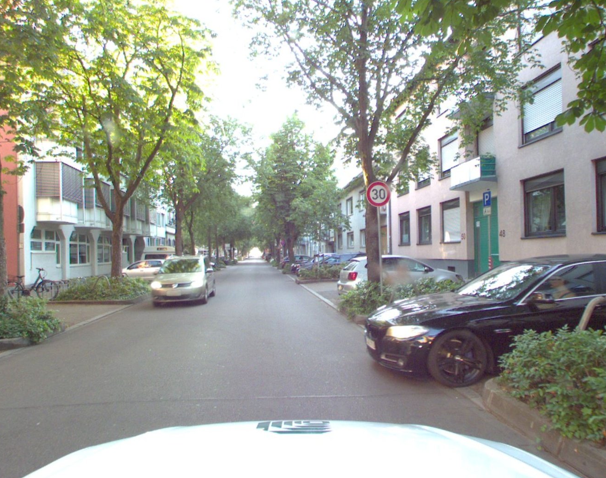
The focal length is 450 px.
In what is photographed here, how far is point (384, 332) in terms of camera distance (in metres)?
5.63

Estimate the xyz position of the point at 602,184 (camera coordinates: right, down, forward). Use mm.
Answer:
(7822, -1390, 12069)

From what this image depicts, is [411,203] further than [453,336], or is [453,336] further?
[411,203]

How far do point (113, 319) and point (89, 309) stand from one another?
90.8 inches

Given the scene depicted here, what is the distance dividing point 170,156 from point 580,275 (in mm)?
15770

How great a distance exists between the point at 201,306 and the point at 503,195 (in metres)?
11.2

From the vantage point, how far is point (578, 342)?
3.79m

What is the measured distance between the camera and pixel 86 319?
11603 mm

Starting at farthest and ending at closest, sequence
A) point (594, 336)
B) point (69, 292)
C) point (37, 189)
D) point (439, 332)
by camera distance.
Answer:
point (37, 189)
point (69, 292)
point (439, 332)
point (594, 336)

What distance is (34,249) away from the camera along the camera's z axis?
896 inches

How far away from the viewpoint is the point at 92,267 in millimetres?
29714

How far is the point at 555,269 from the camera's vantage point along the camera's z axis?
18.8ft

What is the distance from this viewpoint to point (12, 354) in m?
7.51

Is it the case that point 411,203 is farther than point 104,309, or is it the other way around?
point 411,203

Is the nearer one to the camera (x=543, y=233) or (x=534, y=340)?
(x=534, y=340)

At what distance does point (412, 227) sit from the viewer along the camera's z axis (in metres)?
25.7

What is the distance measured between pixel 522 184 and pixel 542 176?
978 mm

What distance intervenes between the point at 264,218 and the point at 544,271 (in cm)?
5049

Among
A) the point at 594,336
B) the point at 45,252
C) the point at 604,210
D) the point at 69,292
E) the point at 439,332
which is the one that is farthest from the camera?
the point at 45,252

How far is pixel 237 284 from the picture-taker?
24057 millimetres

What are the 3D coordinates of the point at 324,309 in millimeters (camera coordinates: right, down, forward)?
(590, 1992, 12747)

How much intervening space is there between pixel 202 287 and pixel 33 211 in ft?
41.1

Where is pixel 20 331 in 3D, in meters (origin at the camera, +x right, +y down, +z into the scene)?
(-5.37, 1.74, 8.25)
